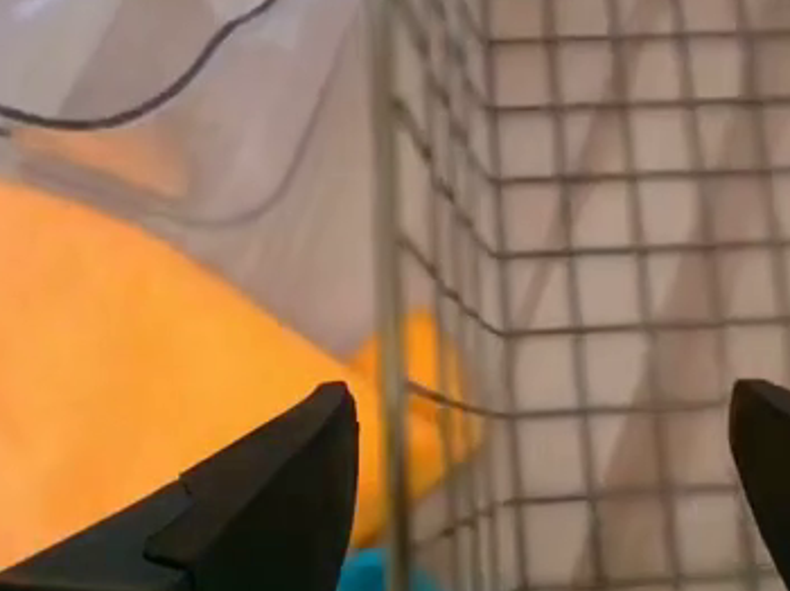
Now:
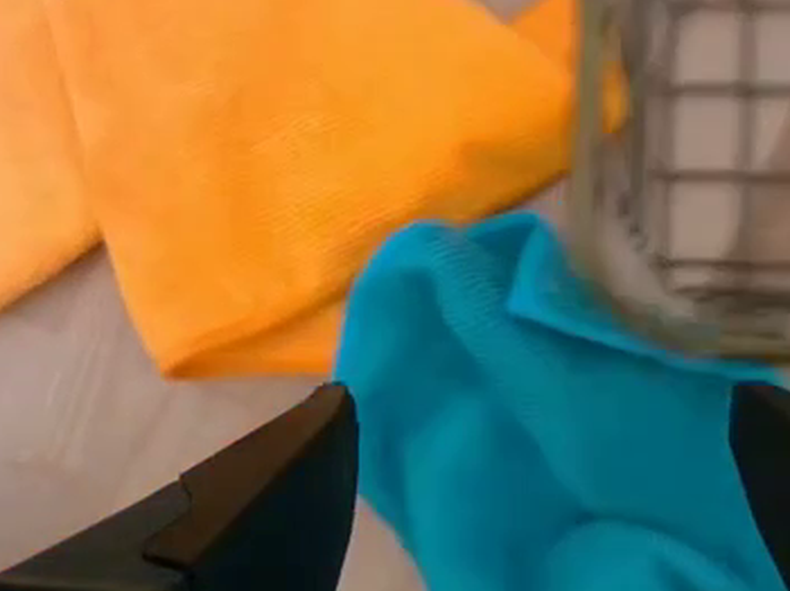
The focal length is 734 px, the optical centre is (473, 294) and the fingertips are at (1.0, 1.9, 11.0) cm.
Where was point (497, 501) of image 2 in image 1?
out of view
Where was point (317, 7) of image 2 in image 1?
[163, 373]
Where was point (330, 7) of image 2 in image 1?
[177, 372]
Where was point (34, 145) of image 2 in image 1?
out of view
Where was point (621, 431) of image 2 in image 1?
out of view
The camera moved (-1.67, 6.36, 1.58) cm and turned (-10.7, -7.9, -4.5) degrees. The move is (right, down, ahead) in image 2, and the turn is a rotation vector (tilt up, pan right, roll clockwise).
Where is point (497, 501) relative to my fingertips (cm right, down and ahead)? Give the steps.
Same point in image 1: out of view, so can't triangulate
Estimated depth ≈ 21.9 cm
Right of the camera = (x - centre x) · depth / focal length = (497 - 473) · 21.9 / 734 = 0.7 cm
Down from the camera = (y - centre y) · depth / focal length = (501 - 294) · 21.9 / 734 = 6.2 cm
Offset = (right, down, depth) - fingertips = (0.7, 6.2, 21.9) - (1.0, 1.9, 11.0) = (-0.3, 4.3, 10.9) cm
Would the fingertips close on that exact spot? no
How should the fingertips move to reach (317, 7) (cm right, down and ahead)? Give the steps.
Same point in image 1: (163, 373)
Lens distortion: small
With the camera's turn undone = (163, 373) rotated by (10.7, 7.9, 4.5) degrees = (277, 215)
Disparity in y = 215 - 7 = 208 px
Pixels from centre = 215 - 294 = -79 px
Depth = (focal length · move down - pixels from centre · move ahead) / disparity = (734 · 6.36 - (-79) · 1.58) / 208 = (4668.24 - (-124.82)) / 208 = 4793.06 / 208 = 23.0 cm
Right of the camera = (x - centre x) · depth / focal length = (317 - 473) · 23.0 / 734 = -4.9 cm
Down from the camera = (y - centre y) · depth / focal length = (7 - 294) · 23.0 / 734 = -9.0 cm
Offset = (right, down, depth) - fingertips = (-4.9, -9.0, 23.0) - (1.0, 1.9, 11.0) = (-5.9, -10.9, 12.0) cm
Would the fingertips close on that exact spot? no
